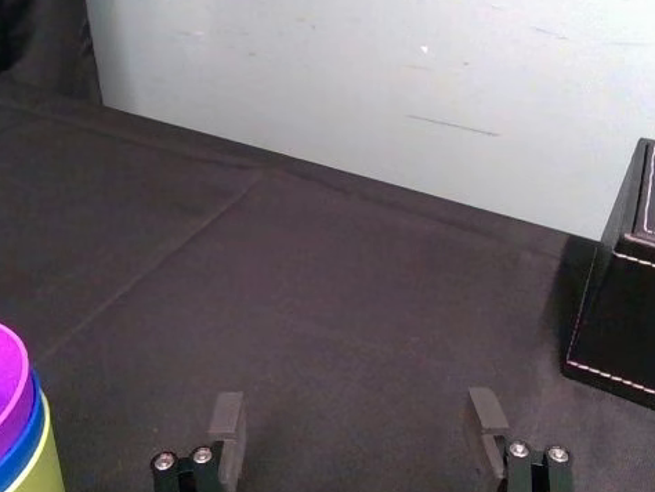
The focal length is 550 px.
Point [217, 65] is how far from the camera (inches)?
I'd say 32.4 in.
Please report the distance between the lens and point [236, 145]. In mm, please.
Looks like 515 mm.
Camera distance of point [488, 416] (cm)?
16.5 cm or so.
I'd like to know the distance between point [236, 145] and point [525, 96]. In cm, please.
Somewhere around 34.9 cm.
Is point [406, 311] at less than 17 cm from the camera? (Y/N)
N
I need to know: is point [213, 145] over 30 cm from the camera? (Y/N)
Y
